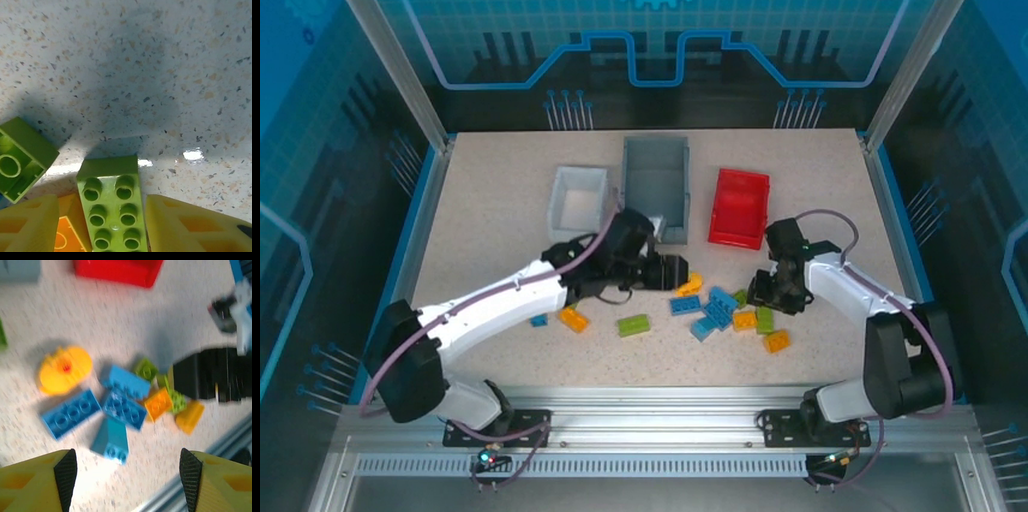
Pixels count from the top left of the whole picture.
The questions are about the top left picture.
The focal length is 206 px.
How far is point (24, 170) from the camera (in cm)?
11.3
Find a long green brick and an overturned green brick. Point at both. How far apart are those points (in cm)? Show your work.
Long green brick: pixel (114, 215), depth: about 10.8 cm
Overturned green brick: pixel (13, 159), depth: about 11.0 cm
Difference in the image plane: about 6.2 cm
Depth difference = 11.0 - 10.8 = 0.2 cm
Straight-line distance = sqrt(difference in the image plane^2 + depth difference^2) = sqrt(6.2^2 + 0.2^2) = 6.2 cm
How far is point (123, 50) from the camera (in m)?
0.098
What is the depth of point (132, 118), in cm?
10.9
